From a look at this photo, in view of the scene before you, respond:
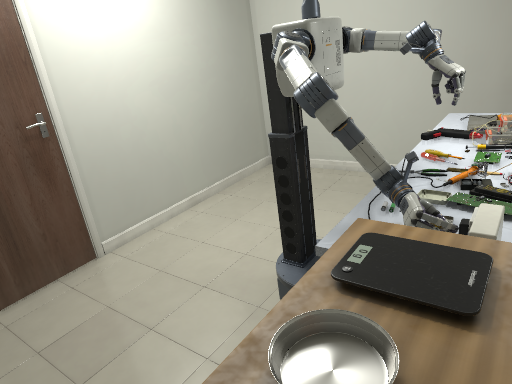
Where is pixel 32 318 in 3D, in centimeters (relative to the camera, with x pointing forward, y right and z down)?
(217.2, -129.5, 73.3)

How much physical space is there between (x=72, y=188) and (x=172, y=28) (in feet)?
4.96

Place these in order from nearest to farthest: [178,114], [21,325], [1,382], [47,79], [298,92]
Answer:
[298,92] < [1,382] < [21,325] < [47,79] < [178,114]

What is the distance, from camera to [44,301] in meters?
2.32

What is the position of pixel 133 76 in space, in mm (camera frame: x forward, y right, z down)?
(2816, -920, -868)

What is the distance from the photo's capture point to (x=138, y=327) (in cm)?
197.3

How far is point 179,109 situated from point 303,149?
71.19 inches

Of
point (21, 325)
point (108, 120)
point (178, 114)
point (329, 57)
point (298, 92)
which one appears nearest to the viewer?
point (298, 92)

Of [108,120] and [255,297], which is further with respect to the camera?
[108,120]

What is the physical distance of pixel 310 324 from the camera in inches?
20.00

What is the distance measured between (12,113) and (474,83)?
3213 mm

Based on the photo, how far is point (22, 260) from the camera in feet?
7.69

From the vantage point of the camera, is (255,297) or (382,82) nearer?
(255,297)

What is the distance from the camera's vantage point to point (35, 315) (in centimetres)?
219.5

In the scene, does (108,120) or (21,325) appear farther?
(108,120)

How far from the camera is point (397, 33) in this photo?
1477 mm

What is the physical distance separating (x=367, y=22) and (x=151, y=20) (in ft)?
5.84

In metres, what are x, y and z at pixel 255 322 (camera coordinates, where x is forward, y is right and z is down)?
(1.889, -0.003, 0.658)

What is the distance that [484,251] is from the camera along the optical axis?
656mm

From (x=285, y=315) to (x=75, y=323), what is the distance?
190.9 cm

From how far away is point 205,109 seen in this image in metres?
3.45

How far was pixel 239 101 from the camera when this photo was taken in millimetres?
3821

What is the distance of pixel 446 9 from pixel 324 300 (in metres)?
3.02
